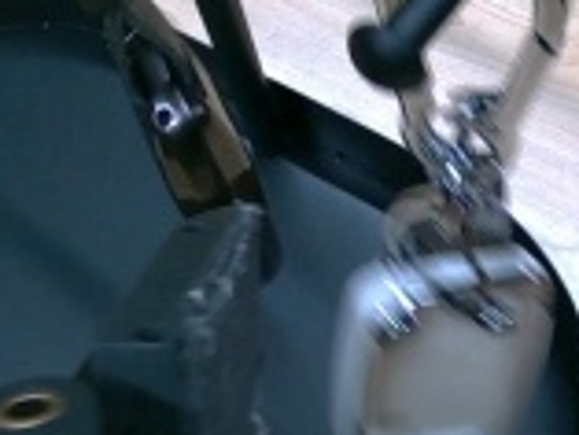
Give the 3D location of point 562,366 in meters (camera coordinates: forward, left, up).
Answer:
(0.243, -0.086, -0.047)

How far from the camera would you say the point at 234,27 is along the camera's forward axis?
228 mm

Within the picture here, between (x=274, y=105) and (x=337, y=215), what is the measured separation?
0.141 feet

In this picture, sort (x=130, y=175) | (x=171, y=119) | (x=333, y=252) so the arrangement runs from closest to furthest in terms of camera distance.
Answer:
(x=171, y=119)
(x=333, y=252)
(x=130, y=175)

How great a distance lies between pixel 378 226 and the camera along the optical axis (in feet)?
0.896

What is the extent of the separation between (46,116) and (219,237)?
0.231 m

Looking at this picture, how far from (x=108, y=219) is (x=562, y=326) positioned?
15.9 cm

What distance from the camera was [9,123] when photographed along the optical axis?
1.026 feet

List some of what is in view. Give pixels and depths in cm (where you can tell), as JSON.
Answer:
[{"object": "dark keychain", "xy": [134, 57], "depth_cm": 15.3}, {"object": "pale tag", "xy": [437, 366]}]

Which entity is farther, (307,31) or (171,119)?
(307,31)

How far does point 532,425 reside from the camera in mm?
240

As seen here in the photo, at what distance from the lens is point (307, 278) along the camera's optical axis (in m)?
0.270

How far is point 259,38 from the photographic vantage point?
0.316 m

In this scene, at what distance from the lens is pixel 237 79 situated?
248 mm

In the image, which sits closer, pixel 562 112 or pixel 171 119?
pixel 171 119

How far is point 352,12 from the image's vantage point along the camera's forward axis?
315mm

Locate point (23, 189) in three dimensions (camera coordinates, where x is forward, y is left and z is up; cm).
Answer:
(30.1, 9.4, 1.0)

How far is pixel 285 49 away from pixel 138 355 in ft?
0.819
